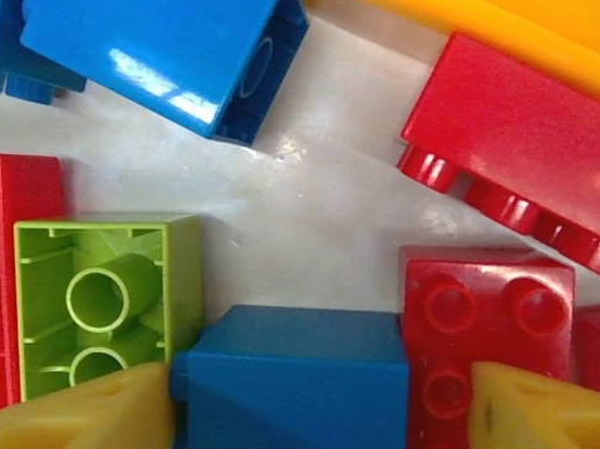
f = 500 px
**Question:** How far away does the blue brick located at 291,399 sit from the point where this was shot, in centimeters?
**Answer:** It's 8.6cm away.

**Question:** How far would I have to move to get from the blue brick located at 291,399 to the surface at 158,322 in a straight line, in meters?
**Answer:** approx 0.037m

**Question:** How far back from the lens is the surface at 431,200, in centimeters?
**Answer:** Roughly 11.0cm.

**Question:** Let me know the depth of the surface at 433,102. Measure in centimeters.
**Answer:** About 7.9cm.

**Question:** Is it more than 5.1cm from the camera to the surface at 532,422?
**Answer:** Yep

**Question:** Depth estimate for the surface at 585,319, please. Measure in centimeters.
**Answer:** Roughly 10.1cm.

